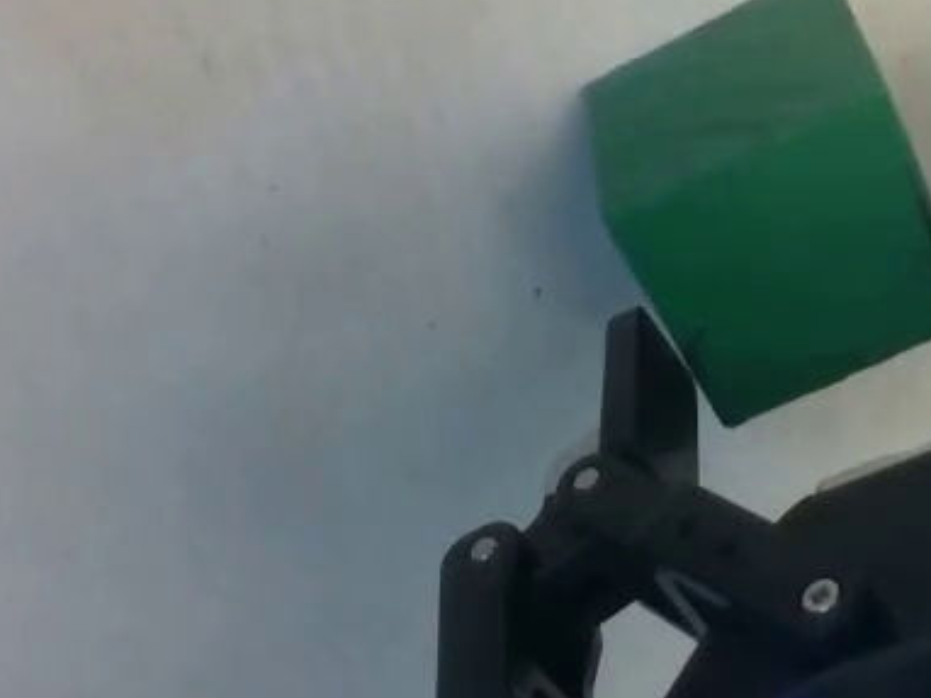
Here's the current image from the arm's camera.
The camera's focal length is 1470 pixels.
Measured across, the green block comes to 1.9 inches.
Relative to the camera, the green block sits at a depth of 9.3 inches.
